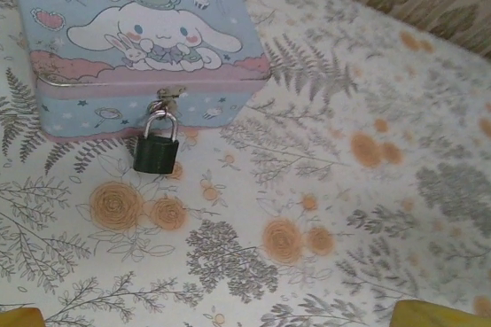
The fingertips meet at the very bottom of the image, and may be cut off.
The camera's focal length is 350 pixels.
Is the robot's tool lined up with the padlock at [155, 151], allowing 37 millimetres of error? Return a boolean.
false
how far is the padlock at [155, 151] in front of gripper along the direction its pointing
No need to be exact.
19 centimetres
